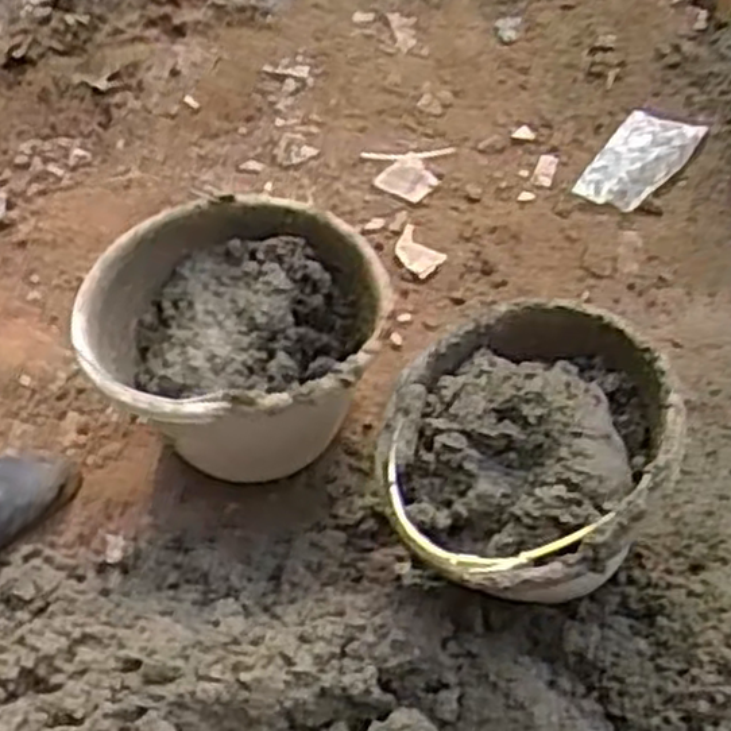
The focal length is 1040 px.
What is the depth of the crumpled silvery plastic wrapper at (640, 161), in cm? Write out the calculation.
Endpoints: (572, 192), (708, 128)
True span ≈ 19.9 cm
Apparent span = √((708 - 572)² + (192 - 128)²) = 150 px
Distance = focal length × true span / apparent span = 1040 × 19.9 / 150 = 138.0 cm
